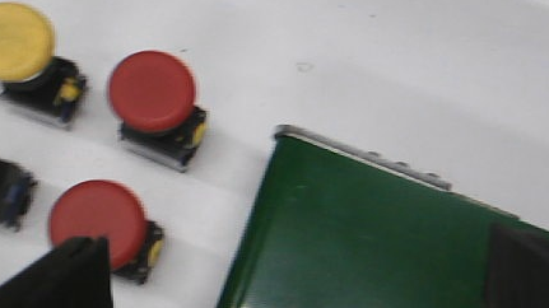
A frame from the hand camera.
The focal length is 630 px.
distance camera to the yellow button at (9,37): 0.27 m
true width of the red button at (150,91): 0.04 m
